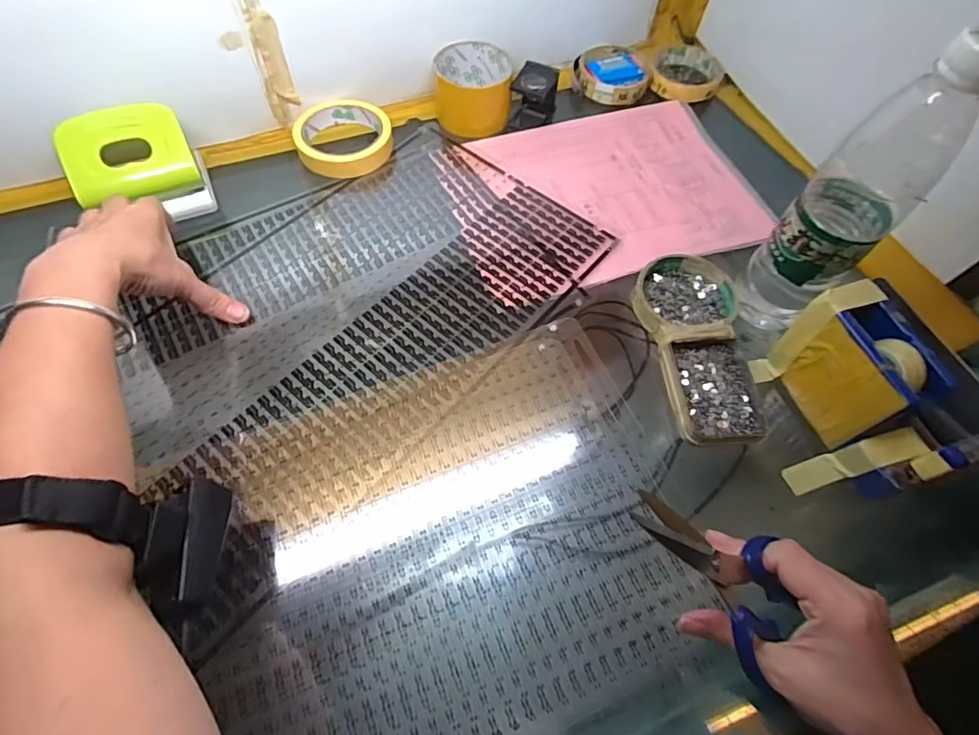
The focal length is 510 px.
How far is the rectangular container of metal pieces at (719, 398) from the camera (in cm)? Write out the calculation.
Edges: (712, 340), (712, 443)
Real size across the view ≈ 7.9 cm
Size in the image = 443 - 340 = 103 px
Distance = focal length · real size / size in the image = 510 · 7.9 / 103 = 39.1 cm
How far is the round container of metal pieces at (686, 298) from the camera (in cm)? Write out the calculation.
Edges: (631, 299), (735, 299)
Real size across the view ≈ 8.8 cm
Size in the image = 735 - 631 = 104 px
Distance = focal length · real size / size in the image = 510 · 8.8 / 104 = 43.2 cm
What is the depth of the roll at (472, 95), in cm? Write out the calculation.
Edges: (472, 39), (472, 139)
Real size across the view ≈ 10.4 cm
Size in the image = 139 - 39 = 100 px
Distance = focal length · real size / size in the image = 510 · 10.4 / 100 = 53.0 cm
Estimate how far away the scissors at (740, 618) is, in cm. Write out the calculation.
Edges: (644, 515), (780, 702)
Real size across the view ≈ 12.0 cm
Size in the image = √((780 - 644)² + (702 - 515)²) = 231 px
Distance = focal length · real size / size in the image = 510 · 12.0 / 231 = 26.5 cm
